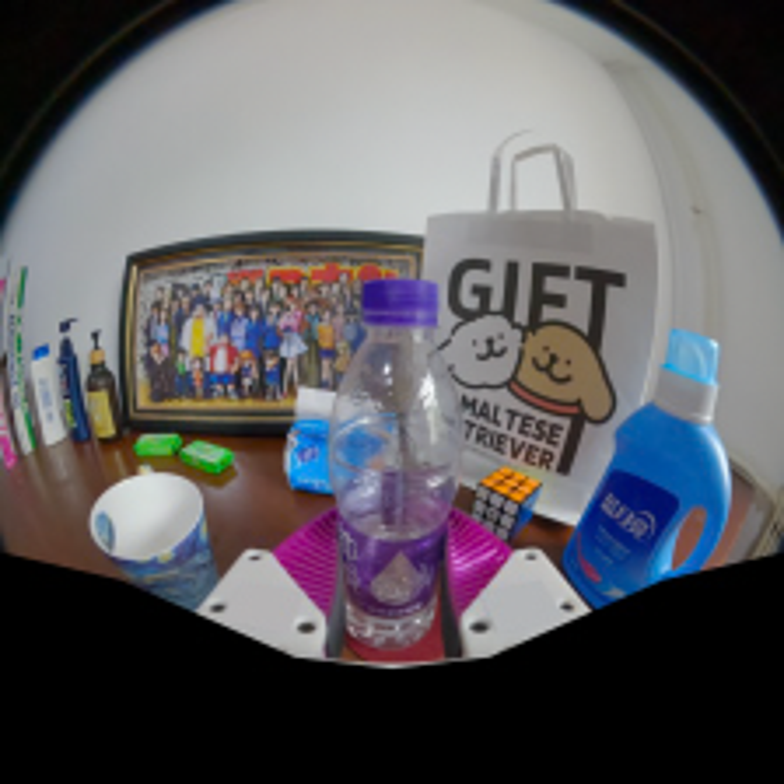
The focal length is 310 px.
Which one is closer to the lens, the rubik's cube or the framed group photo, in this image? the rubik's cube
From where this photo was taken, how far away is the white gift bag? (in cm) 28.0 cm
